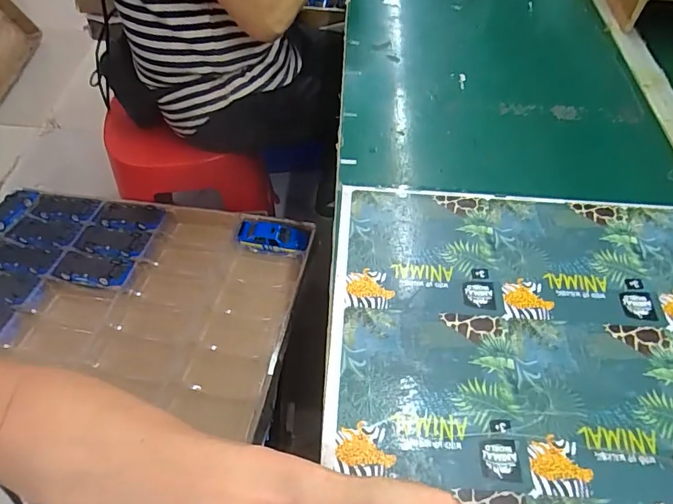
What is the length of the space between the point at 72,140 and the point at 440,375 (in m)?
1.739

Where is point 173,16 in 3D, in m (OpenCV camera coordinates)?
(-0.240, -0.348, 0.671)

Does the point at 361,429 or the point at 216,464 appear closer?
the point at 216,464

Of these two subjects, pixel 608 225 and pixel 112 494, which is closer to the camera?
pixel 112 494

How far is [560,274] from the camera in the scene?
16.94 inches

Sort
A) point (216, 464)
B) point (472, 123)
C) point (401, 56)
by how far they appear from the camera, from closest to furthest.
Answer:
1. point (216, 464)
2. point (472, 123)
3. point (401, 56)

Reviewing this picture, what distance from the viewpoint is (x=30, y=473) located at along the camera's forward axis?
0.952 ft

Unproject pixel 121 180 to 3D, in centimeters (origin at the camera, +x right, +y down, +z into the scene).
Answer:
(-43.0, -14.3, 91.1)

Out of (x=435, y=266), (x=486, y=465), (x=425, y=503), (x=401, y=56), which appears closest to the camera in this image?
(x=425, y=503)

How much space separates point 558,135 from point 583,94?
89 millimetres

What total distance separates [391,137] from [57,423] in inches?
16.64

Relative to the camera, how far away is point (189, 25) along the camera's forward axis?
0.684m

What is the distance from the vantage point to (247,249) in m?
0.864

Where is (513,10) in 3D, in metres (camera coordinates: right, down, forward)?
(0.268, -0.366, 0.685)

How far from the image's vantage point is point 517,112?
56.3cm

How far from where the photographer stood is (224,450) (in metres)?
0.294

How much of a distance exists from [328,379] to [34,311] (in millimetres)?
648

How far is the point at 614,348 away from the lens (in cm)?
38.9

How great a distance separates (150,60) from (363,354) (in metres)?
0.608

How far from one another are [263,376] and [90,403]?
0.406 metres

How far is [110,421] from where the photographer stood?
11.91 inches

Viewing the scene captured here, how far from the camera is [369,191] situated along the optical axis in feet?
1.592

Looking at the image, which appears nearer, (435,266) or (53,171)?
(435,266)
